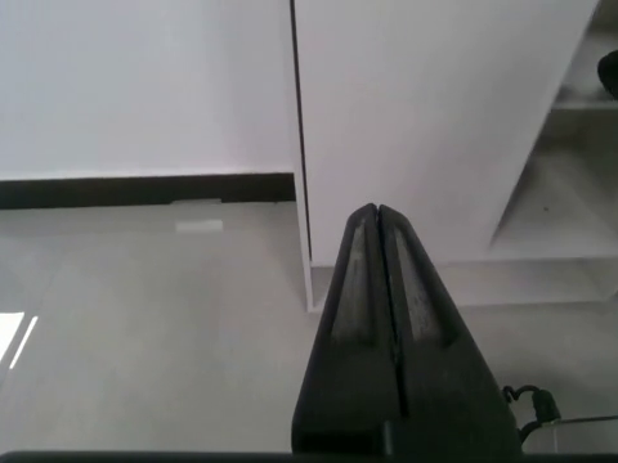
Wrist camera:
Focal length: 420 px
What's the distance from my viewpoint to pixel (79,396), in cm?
It's roughly 57.6 cm from the lens.

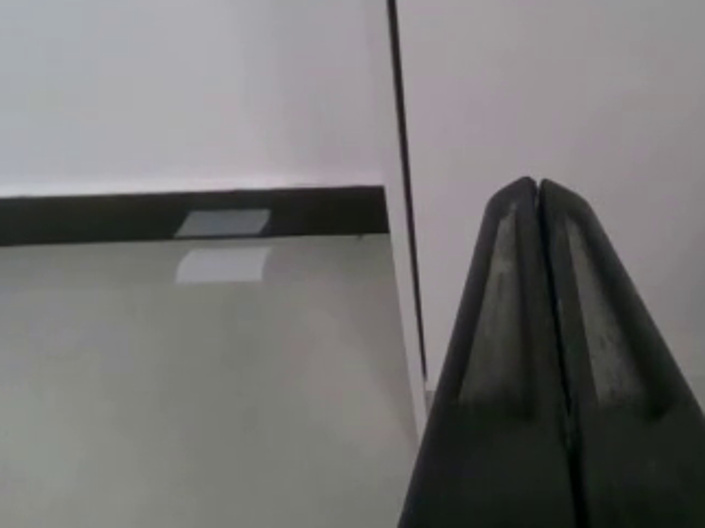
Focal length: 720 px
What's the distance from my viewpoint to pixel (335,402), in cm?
It's roughly 63.8 cm from the lens.

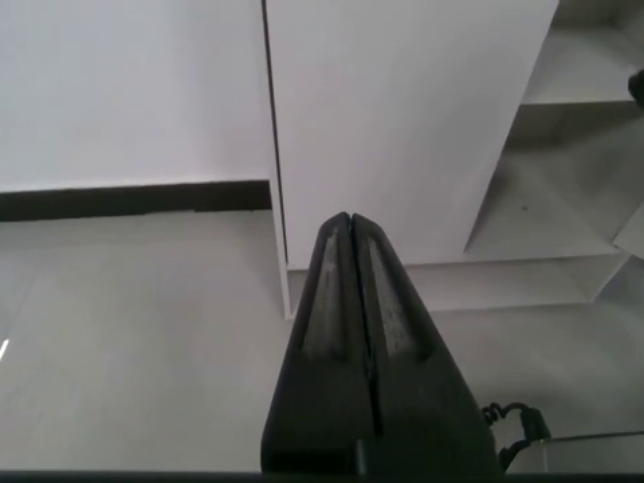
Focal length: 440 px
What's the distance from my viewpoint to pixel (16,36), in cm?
It's roughly 52.9 cm from the lens.

